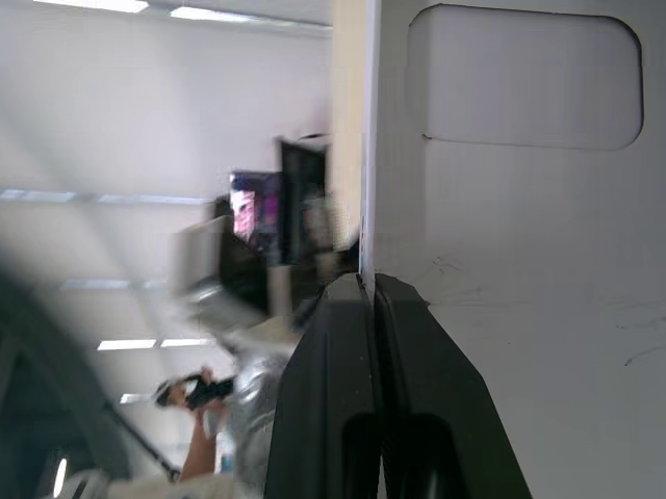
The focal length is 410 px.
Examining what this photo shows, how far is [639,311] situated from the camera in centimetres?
11.2

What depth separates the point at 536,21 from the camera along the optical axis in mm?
118

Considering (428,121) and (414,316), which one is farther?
(428,121)

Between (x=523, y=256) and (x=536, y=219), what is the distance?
0.01 meters

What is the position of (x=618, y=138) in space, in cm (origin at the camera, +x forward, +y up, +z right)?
(11.5, 3.1, 8.3)

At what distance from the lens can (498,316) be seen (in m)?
0.10

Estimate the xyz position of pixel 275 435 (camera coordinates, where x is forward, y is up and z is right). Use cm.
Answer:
(6.0, -2.7, -0.8)

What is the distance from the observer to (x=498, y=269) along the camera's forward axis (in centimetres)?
11.3

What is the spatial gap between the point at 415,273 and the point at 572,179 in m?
0.05

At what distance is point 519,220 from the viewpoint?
0.371 feet

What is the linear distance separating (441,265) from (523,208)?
0.093ft

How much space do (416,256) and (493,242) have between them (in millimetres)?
22

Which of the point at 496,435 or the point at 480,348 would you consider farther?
the point at 480,348

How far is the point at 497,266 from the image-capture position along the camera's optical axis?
11.3cm

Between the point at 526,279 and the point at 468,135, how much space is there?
0.141 ft

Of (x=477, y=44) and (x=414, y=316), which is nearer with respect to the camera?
(x=414, y=316)

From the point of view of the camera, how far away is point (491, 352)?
10.4 centimetres

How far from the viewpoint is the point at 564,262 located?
113mm

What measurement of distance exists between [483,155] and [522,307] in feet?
0.14

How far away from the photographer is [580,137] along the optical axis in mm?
115

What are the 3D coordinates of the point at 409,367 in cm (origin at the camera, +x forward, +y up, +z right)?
(6.5, -1.9, 1.3)
